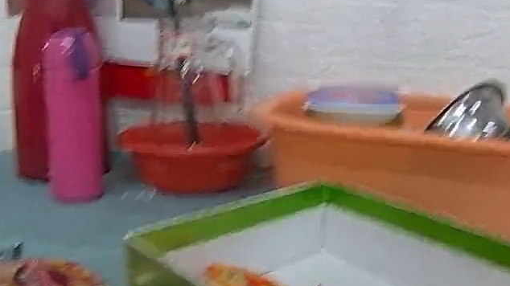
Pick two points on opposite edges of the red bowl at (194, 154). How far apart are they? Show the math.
True size: about 15.0 cm
Edge pixels: (131, 158), (255, 157)
Size in pixels = sqrt((255 - 131)^2 + (158 - 157)^2) = 124 px
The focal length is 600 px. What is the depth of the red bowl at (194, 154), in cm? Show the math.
Distance = focal length * true size / size in pixels = 600 * 15.0 / 124 = 72.6 cm
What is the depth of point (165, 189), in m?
0.724
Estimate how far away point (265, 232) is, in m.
0.498
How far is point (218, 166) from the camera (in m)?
0.699
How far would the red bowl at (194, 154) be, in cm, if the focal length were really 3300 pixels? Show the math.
Distance = focal length * true size / size in pixels = 3300 * 15.0 / 124 = 399.2 cm
